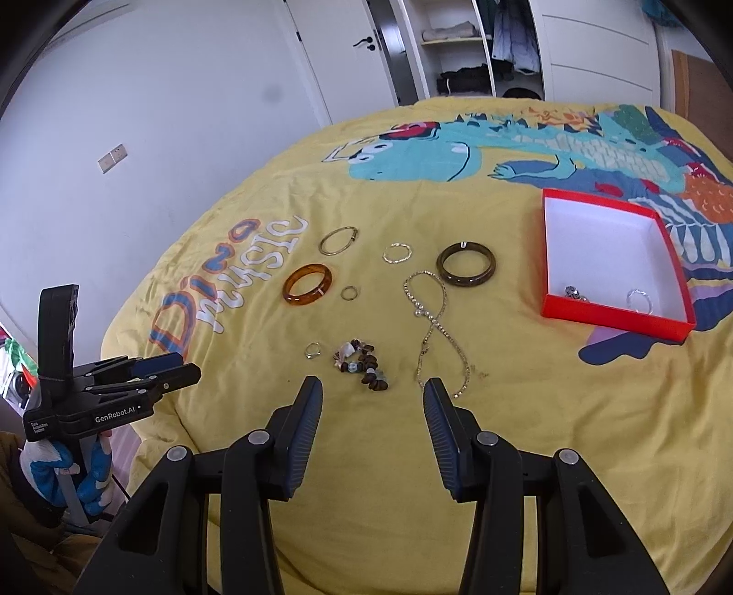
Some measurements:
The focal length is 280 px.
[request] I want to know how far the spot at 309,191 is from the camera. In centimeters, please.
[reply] 60.3
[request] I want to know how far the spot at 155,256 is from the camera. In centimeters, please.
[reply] 120.6
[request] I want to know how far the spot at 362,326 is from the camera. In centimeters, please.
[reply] 32.1
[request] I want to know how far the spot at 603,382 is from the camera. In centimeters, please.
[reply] 19.4
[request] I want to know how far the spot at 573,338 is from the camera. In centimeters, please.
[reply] 23.3
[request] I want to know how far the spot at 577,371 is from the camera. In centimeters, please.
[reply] 21.1
